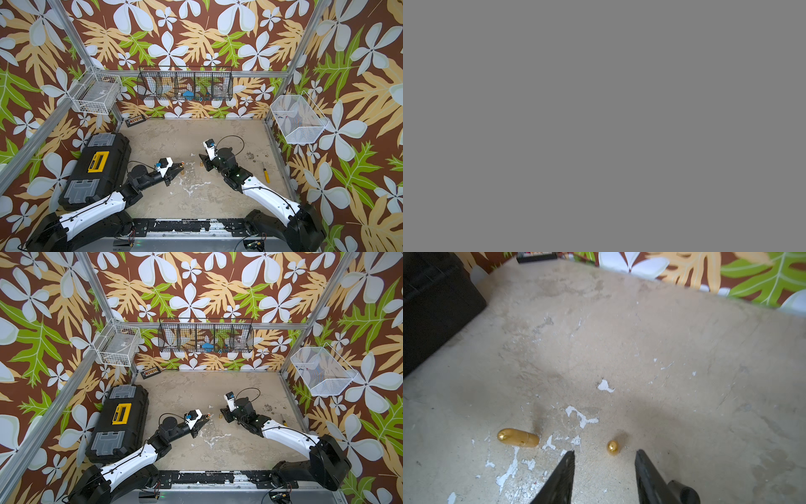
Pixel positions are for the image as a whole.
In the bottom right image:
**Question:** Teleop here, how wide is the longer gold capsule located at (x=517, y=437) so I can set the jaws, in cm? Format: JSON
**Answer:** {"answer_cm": 2.0}

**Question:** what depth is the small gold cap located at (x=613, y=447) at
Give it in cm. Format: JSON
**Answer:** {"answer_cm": 18.2}

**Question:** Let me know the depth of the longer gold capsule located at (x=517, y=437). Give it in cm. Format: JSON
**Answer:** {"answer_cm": 18.2}

